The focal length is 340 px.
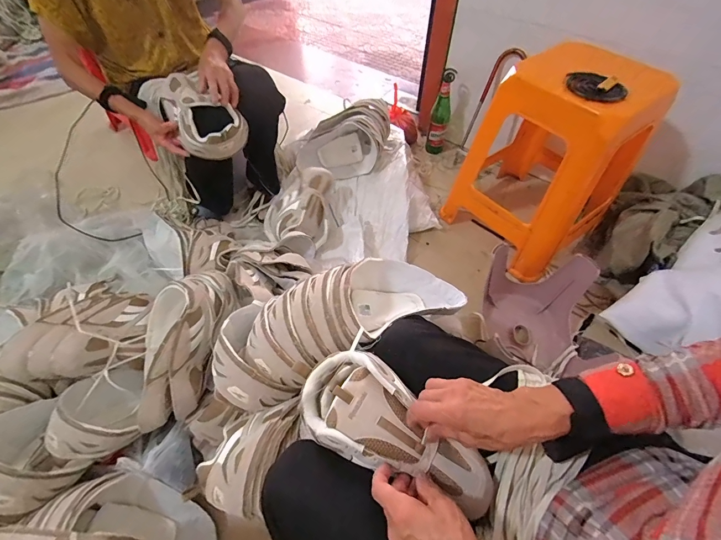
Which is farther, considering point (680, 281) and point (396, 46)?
point (396, 46)

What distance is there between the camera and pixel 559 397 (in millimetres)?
340

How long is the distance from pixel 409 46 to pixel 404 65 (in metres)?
0.311

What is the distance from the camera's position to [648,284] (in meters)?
0.875

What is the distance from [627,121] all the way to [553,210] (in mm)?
233

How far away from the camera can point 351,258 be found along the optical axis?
3.157ft

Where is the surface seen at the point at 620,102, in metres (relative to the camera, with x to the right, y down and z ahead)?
(0.553, -0.357, 0.730)

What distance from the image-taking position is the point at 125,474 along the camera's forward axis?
62.1 cm

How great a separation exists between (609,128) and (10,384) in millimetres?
1312

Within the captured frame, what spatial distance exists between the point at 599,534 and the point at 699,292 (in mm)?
837

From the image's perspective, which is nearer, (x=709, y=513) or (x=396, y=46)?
(x=709, y=513)

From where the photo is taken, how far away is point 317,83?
1945 millimetres

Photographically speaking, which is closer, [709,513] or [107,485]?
[709,513]

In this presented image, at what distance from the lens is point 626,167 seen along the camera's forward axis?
115.1cm

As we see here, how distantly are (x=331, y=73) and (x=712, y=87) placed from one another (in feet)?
5.160

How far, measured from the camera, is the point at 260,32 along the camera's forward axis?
2.184 meters

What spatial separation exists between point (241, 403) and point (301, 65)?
81.25 inches

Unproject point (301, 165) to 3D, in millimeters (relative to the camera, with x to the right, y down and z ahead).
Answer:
(-193, -342, 1124)

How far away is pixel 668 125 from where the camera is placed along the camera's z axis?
1.037 meters

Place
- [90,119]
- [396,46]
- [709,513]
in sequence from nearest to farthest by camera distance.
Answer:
[709,513], [90,119], [396,46]

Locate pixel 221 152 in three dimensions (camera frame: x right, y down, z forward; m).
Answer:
(-0.342, -0.289, 0.844)

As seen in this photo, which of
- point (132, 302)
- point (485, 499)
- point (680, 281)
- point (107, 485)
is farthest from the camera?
point (680, 281)

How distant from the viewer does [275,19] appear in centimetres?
236.3
